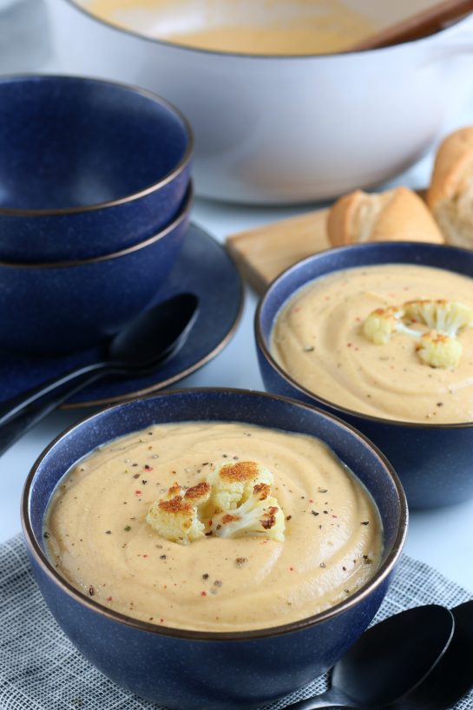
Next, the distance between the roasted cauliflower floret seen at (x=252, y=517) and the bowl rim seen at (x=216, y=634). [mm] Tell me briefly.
Somewhere around 69 mm.
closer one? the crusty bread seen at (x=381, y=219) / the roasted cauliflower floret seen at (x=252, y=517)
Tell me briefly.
Going with the roasted cauliflower floret.
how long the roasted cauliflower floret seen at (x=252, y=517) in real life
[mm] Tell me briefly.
Around 30 mm long.
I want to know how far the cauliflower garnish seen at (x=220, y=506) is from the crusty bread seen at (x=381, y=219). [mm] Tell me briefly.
339 mm
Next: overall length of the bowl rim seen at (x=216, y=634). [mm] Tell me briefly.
around 151 mm
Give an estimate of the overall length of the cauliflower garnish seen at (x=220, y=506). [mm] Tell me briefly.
I'd say 56 mm.
